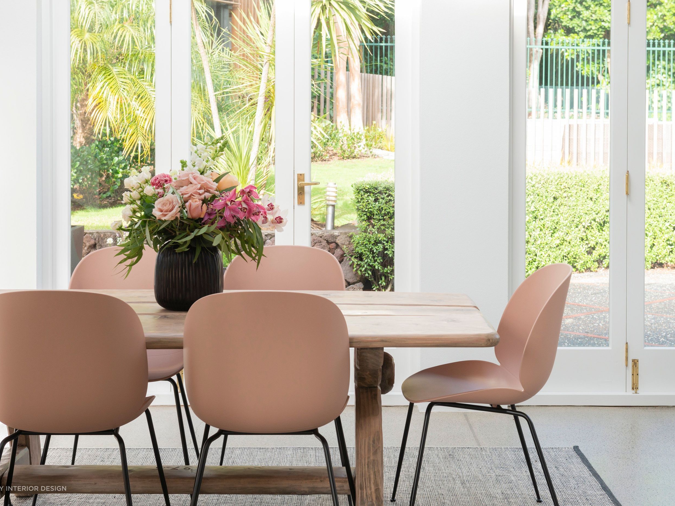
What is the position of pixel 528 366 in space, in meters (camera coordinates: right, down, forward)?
(0.62, 0.37, 2.00)

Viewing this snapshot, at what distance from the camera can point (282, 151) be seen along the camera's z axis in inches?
141

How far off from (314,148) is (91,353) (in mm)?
2226

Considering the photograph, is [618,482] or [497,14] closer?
[618,482]

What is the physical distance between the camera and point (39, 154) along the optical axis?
348cm

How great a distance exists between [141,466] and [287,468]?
49cm

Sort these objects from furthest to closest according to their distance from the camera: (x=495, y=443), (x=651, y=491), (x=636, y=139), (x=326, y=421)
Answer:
(x=636, y=139)
(x=495, y=443)
(x=651, y=491)
(x=326, y=421)

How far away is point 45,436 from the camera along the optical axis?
109 inches

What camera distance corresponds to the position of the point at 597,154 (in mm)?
3499

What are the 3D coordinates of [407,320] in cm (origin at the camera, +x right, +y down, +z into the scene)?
(21, 20, 188)

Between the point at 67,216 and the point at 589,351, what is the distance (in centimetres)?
310

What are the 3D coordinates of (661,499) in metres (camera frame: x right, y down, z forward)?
(1.21, 0.92, 2.33)

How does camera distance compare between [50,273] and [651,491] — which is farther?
[50,273]

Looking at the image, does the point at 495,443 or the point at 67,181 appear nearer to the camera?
the point at 495,443

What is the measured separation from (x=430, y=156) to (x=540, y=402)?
151cm

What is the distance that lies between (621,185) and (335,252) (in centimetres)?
166

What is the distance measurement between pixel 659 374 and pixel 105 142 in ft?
11.3

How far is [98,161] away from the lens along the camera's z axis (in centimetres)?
364

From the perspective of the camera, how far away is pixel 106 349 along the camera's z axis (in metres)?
1.62

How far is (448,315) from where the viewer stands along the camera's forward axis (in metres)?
1.97

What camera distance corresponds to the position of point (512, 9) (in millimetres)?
3463

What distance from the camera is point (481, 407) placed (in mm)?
1966

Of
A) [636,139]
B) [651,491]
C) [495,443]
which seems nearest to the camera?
[651,491]
